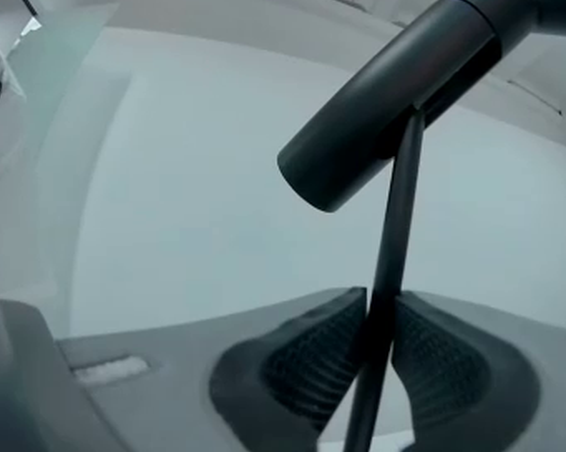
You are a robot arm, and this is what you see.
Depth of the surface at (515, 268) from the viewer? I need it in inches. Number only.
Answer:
51.5
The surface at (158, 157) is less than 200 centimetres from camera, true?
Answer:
Yep.
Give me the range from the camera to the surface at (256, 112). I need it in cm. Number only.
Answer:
139.5
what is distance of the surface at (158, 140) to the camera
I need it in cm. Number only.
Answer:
136.3
